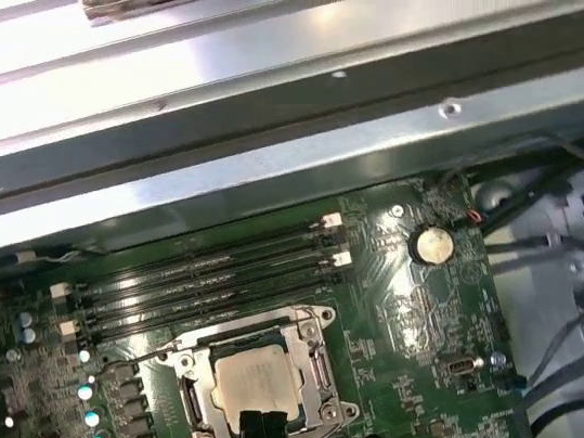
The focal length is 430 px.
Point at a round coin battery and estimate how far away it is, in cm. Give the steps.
Pixel: (432, 243)
Edges: (407, 245), (454, 245)
Span in the image = 454 - 407 = 47 px
Physical span ≈ 2.5 cm
Depth = focal length · physical span / span in the image = 430 · 2.5 / 47 = 22.9 cm
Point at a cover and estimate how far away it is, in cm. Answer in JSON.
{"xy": [197, 394], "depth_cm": 23.3}
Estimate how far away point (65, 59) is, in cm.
26.8
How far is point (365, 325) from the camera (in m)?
0.239
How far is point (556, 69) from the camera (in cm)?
9.1
